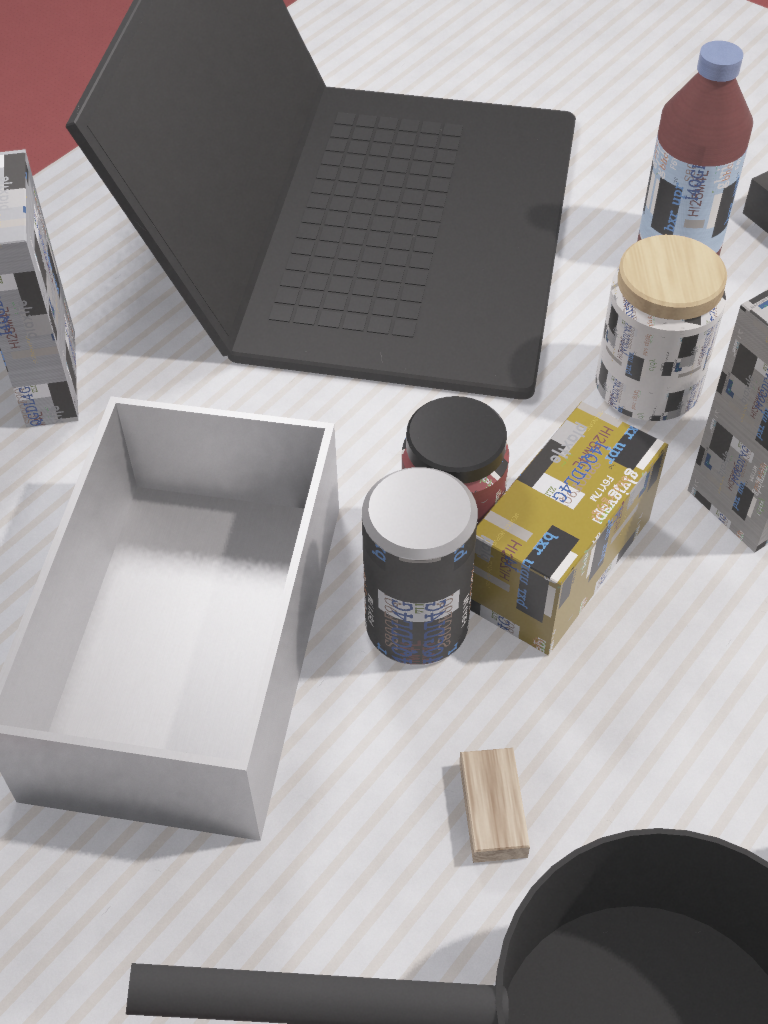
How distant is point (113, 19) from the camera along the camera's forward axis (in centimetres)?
268.4

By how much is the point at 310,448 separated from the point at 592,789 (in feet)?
0.90

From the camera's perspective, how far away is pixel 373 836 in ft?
2.44

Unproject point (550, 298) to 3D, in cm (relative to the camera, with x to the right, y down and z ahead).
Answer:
(13.0, -16.7, 101.4)

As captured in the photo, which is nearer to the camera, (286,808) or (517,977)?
(517,977)

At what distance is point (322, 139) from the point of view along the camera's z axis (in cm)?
111.9

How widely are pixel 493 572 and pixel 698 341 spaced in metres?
0.23

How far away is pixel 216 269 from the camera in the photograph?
0.96 meters

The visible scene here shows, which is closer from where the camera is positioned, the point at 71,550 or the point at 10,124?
the point at 71,550

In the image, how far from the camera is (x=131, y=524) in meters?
0.88

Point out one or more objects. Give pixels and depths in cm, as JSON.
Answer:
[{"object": "bottle", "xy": [699, 152], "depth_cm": 93.6}, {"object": "jar", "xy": [661, 327], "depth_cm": 85.7}]

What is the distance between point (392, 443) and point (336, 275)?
16.9 cm

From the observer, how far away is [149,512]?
88.4 cm

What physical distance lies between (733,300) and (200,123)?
42.9 cm

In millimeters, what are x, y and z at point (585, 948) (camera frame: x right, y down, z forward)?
(109, 235, 700)

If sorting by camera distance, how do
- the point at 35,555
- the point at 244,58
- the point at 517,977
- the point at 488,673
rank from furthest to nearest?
1. the point at 244,58
2. the point at 35,555
3. the point at 488,673
4. the point at 517,977

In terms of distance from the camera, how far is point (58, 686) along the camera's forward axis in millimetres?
791

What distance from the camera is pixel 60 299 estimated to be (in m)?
0.94
